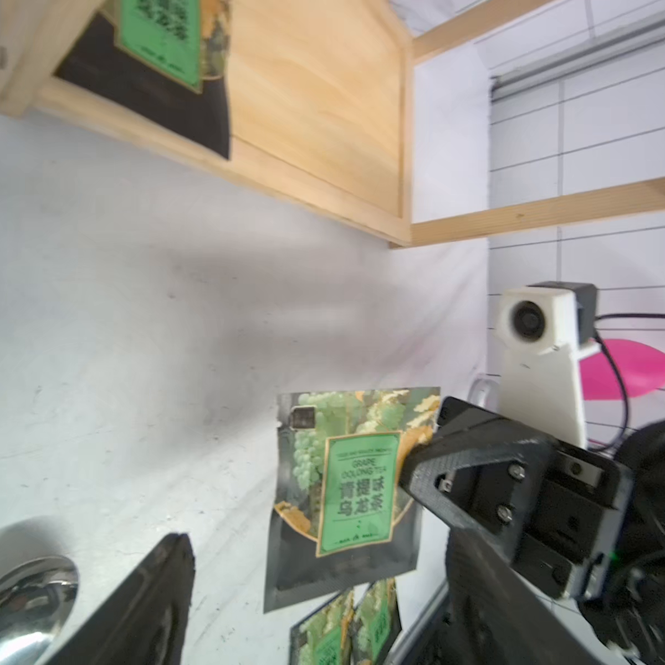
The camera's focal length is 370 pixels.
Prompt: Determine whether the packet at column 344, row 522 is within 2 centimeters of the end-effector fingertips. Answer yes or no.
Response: No.

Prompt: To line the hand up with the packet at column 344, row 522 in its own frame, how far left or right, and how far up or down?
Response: 1.4 centimeters right, 4.3 centimeters down.

